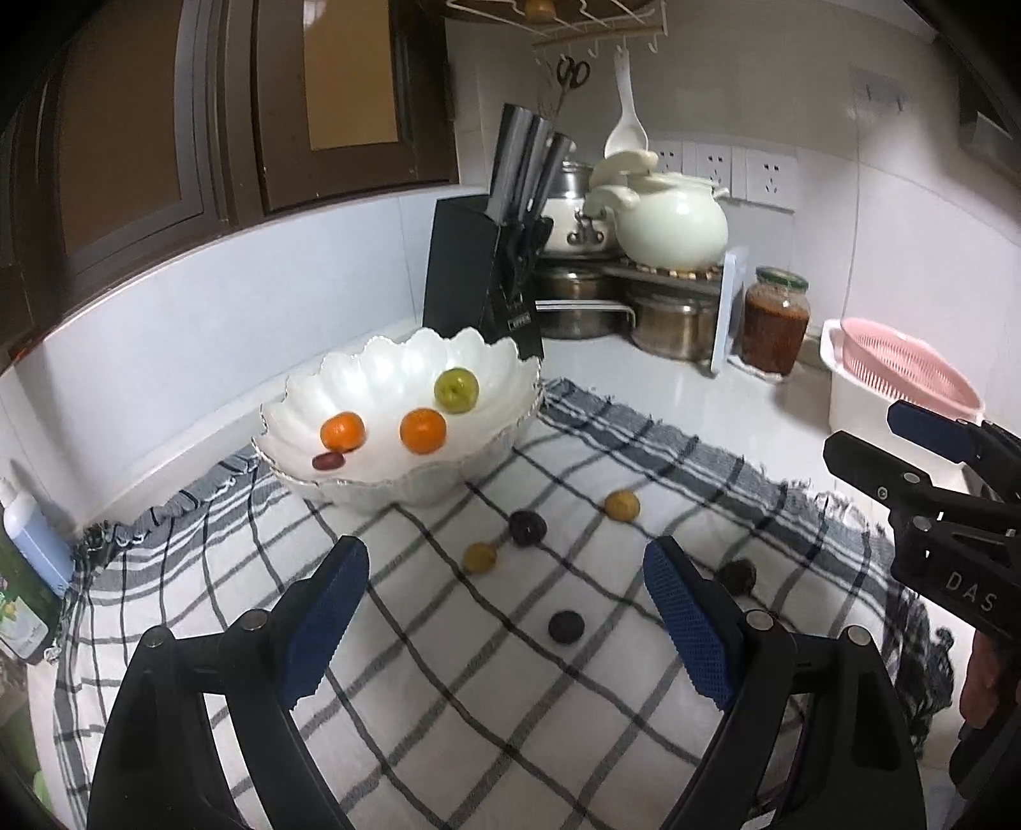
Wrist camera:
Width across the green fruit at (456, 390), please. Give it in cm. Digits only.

4.8

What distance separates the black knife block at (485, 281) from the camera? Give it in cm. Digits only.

42.4

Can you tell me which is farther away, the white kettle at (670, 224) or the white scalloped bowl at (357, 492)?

white kettle

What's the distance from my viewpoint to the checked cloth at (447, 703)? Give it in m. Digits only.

0.187

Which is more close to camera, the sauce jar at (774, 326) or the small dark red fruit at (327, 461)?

small dark red fruit

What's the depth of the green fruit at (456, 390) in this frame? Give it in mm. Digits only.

403

